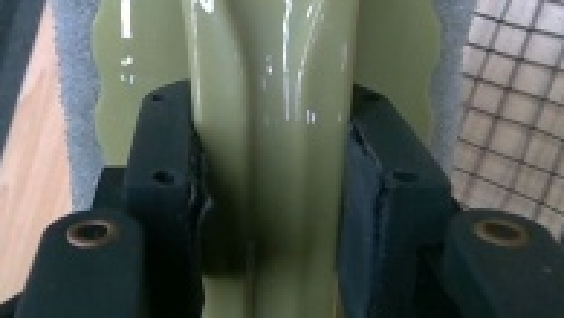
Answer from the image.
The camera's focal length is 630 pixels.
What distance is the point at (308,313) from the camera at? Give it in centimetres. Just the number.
9.5

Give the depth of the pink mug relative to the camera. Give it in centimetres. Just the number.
no pink mug visible

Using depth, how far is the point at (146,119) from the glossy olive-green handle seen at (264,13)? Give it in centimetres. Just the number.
2.3

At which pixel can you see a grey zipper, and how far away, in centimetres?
not in the image

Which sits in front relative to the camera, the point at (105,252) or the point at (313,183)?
point at (105,252)

